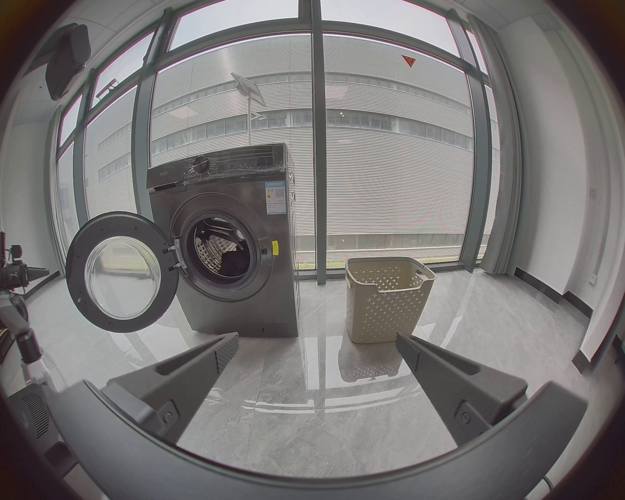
Q: Could you estimate how far the spot at (391, 187) is from the camera?
1) 0.37 m
2) 0.64 m
3) 1.11 m
A: 3)
Q: From this vantage point, how far off is the spot at (346, 215)?
1) 2.57 m
2) 1.17 m
A: 2)
Q: camera to the spot at (176, 224) distance pls
1) 0.55 m
2) 0.12 m
3) 0.06 m
4) 0.25 m
A: 1)
Q: What's the camera's distance to the spot at (210, 212)?
1) 0.54 m
2) 0.25 m
3) 0.11 m
A: 1)
Q: From the camera, how far is the spot at (250, 112)?
1) 0.53 m
2) 0.92 m
3) 0.30 m
A: 2)
Q: How far into the scene is the spot at (435, 225), counting from the camera?
1) 0.29 m
2) 0.59 m
3) 0.14 m
4) 1.24 m
A: 4)
